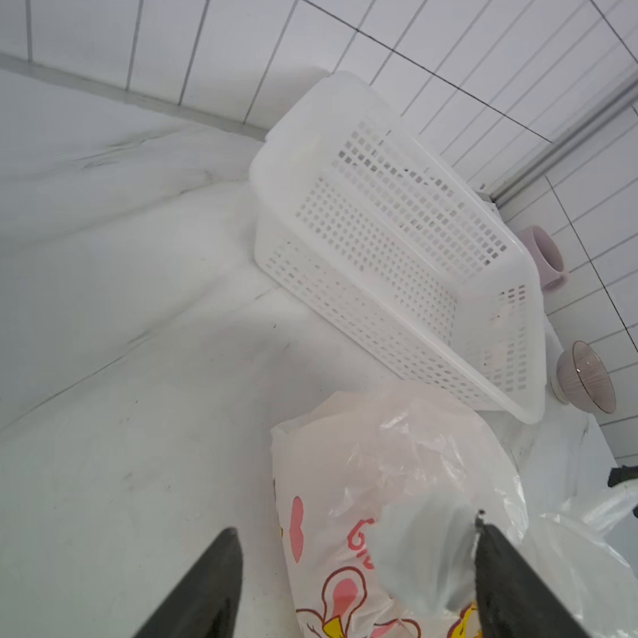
**Question:** need width of the white perforated basket
I need it in millimetres.
**Answer:** Approximately 352mm.

**Question:** depth of the white perforated basket
I need it in millimetres.
**Answer:** 526mm or so.

